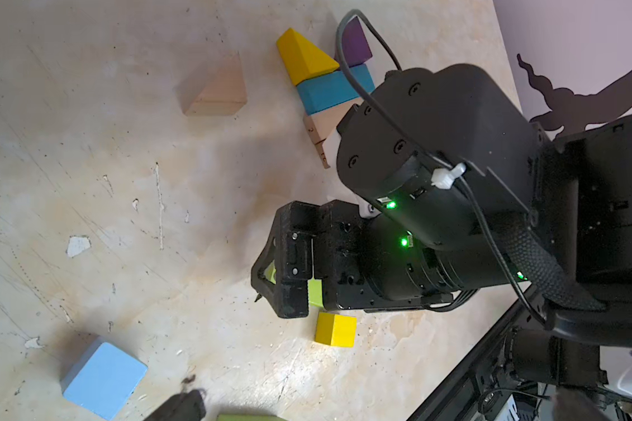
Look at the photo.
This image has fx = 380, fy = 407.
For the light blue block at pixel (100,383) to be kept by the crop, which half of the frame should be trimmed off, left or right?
right
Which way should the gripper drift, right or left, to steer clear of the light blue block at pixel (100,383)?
right
